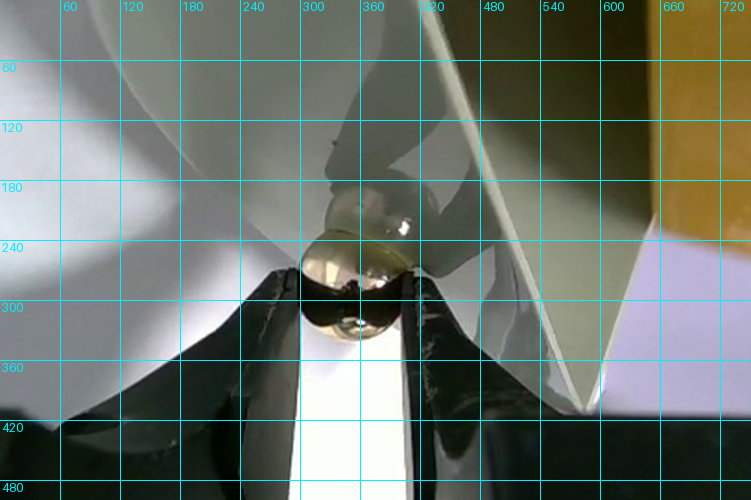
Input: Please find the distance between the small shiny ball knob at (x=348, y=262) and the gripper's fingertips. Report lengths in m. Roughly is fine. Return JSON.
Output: {"estimate_m": 0.01}
